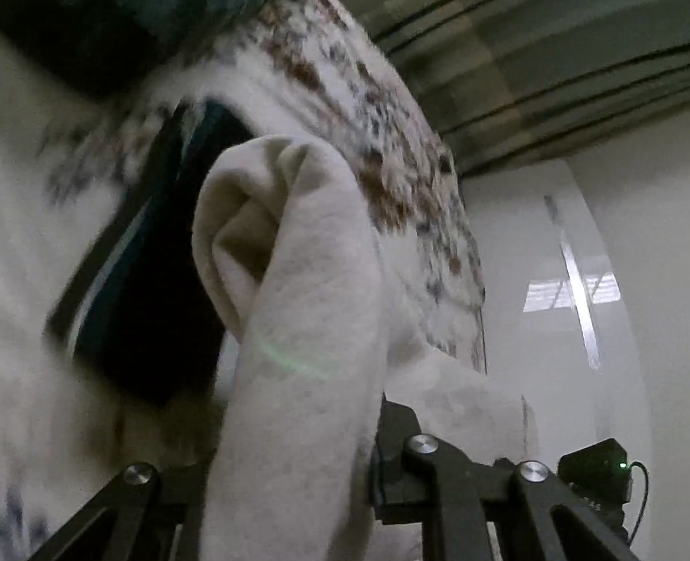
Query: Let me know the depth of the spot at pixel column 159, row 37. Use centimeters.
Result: Around 21.9 cm.
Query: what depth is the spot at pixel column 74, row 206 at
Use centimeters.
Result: Around 23.0 cm.
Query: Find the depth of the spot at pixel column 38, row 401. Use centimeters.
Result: Around 17.2 cm.
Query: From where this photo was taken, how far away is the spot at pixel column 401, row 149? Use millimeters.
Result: Around 823 mm.
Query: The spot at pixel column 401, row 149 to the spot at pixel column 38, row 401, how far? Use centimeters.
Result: Around 83.7 cm.
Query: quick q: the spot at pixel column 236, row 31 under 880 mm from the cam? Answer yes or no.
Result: Yes.
